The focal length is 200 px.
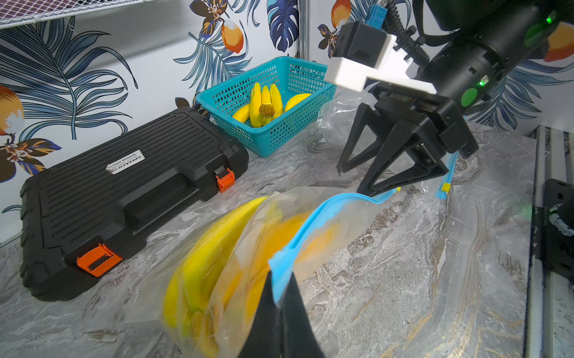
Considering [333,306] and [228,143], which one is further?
[228,143]

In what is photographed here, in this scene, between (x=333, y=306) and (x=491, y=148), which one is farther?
(x=491, y=148)

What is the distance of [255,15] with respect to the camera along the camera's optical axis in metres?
0.639

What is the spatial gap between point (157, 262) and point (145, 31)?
1.482ft

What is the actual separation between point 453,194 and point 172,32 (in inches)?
27.53

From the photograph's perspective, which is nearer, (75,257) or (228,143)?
(75,257)

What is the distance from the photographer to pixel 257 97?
584 millimetres

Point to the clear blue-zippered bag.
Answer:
[279,210]

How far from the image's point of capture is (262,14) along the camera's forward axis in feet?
2.160

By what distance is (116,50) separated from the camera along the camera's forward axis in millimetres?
416

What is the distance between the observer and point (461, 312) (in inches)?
10.43

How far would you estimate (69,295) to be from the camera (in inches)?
11.61

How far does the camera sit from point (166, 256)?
1.119 ft

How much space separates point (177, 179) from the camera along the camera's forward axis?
14.86 inches

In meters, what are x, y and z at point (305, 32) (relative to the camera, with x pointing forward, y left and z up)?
(0.798, -0.090, 0.509)

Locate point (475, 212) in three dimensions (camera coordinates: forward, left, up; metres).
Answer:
(0.359, -0.345, -0.074)

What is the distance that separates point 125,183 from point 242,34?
52.3 cm

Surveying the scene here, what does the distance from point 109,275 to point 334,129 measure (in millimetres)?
481
